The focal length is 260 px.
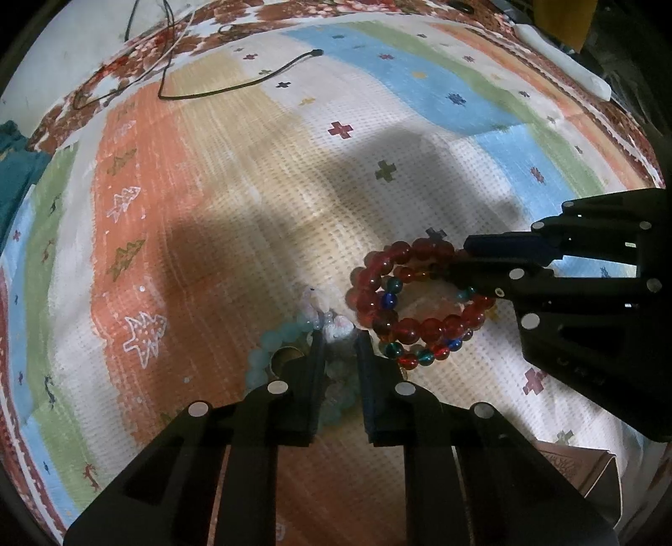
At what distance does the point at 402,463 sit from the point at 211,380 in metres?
0.110

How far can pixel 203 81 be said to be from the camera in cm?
21.8

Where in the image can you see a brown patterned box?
(588,465)

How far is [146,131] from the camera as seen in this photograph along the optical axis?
188mm

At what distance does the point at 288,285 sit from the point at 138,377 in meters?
0.113

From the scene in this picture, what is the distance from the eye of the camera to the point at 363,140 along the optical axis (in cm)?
17.2

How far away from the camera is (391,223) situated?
0.496 feet

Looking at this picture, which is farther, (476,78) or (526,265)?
(476,78)

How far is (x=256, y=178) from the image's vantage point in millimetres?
160

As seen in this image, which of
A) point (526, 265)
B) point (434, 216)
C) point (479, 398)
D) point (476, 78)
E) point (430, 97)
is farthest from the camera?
point (476, 78)

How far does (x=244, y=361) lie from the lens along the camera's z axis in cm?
12.4

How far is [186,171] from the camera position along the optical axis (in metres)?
0.166

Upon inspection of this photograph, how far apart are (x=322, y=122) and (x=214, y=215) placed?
0.369ft

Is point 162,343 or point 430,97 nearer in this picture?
point 162,343

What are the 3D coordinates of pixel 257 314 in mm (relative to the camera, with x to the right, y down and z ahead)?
(-44, 20, 133)

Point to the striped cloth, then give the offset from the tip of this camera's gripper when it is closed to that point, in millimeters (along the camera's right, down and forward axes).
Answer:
[293,176], offset (-31, -102, 30)

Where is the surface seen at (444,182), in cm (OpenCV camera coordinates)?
(7.1, -6.5, 15.9)

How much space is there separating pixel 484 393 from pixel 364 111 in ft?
0.739

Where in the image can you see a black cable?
(238, 86)

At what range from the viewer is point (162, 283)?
13.4 centimetres
